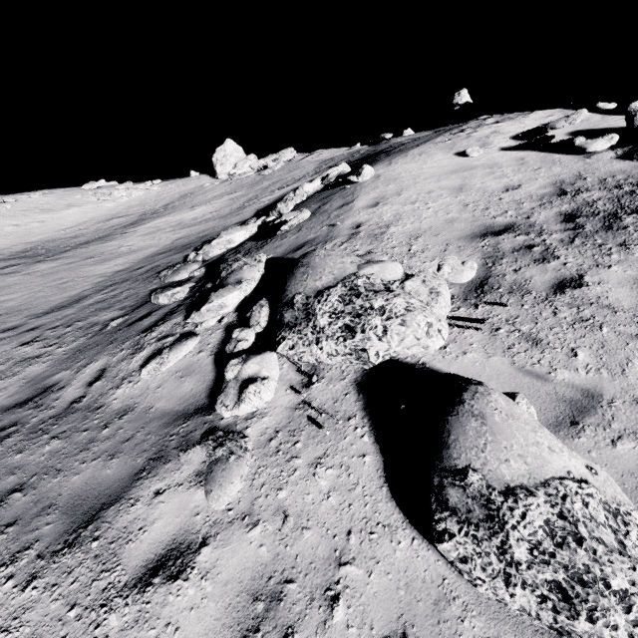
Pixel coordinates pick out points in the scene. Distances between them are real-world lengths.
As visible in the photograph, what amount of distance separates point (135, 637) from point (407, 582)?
6.97 feet

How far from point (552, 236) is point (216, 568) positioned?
6972 mm

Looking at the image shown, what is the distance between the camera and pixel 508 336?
414cm

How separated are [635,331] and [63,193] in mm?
42725

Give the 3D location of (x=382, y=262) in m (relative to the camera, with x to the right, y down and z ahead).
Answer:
(0.91, -0.81, 4.59)

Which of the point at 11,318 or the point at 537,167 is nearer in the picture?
the point at 537,167

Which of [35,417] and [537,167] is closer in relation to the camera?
[35,417]

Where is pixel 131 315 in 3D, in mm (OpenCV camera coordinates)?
(-4726, -88, 8023)

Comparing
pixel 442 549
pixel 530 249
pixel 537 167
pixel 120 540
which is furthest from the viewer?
pixel 537 167

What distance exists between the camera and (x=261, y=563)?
2.69m

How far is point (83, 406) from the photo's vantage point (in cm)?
528

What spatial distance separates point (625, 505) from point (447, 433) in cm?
125

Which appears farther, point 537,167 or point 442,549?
point 537,167

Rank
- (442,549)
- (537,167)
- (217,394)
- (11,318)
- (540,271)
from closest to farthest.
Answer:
(442,549)
(217,394)
(540,271)
(537,167)
(11,318)

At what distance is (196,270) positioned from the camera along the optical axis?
29.6ft

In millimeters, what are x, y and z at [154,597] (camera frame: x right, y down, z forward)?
(-1366, 2306, 2641)

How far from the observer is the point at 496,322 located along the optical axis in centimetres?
440

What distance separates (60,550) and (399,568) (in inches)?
126

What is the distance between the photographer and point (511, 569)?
2.17 m

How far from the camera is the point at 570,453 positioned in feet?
8.48

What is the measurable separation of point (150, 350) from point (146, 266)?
7587mm

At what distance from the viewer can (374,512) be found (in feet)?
9.25

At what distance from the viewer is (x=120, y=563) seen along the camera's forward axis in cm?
289
